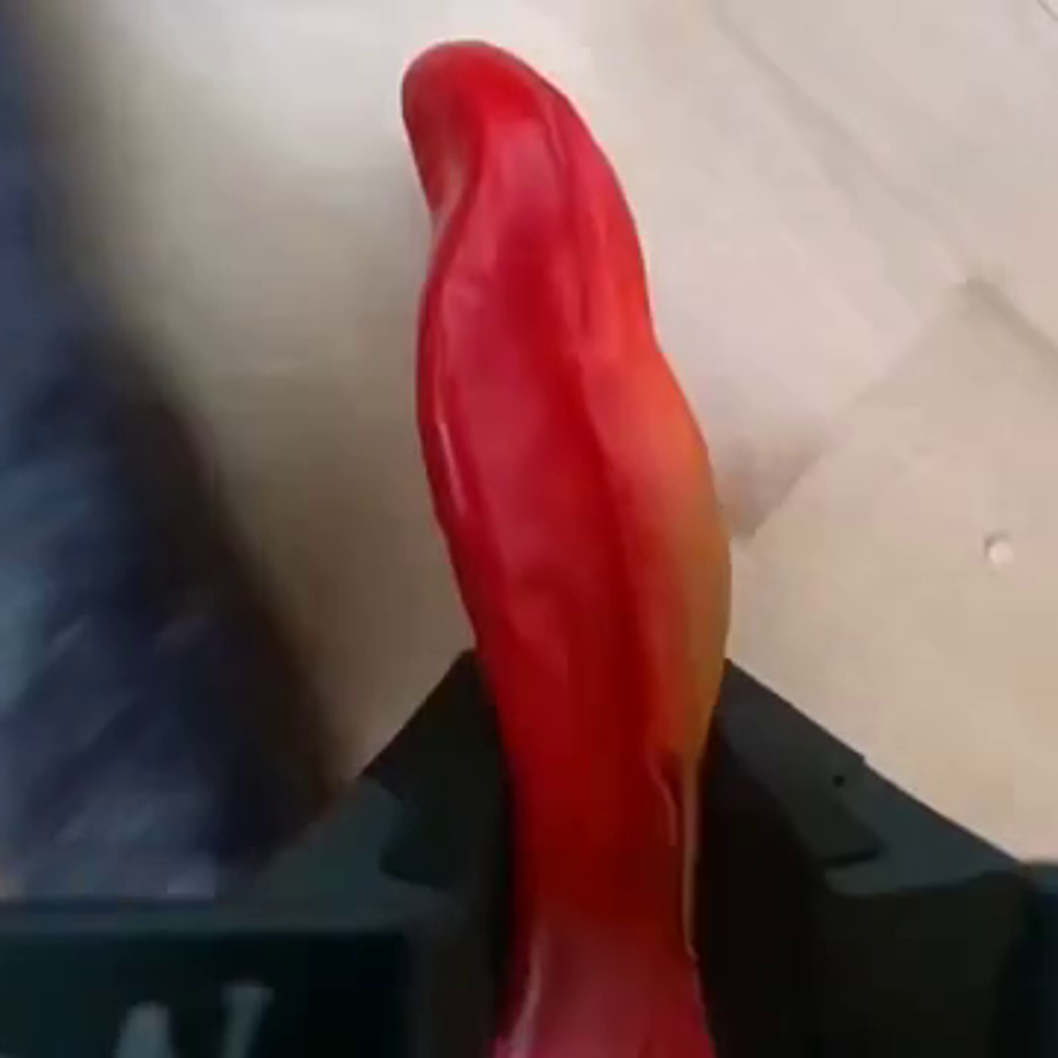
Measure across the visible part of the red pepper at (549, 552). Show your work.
Physical span ≈ 2.4 cm
Endpoints: (452, 565), (720, 532)
Span in pixels = √((720 - 452)² + (565 - 532)²) = 270 px
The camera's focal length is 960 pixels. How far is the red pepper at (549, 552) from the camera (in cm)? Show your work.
Depth = focal length · physical span / span in pixels = 960 · 2.4 / 270 = 8.5 cm
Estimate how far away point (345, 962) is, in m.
0.034
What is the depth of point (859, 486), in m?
0.131
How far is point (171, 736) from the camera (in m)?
0.100
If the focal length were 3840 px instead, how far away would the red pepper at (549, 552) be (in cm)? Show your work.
Depth = focal length · physical span / span in pixels = 3840 · 2.4 / 270 = 34.1 cm
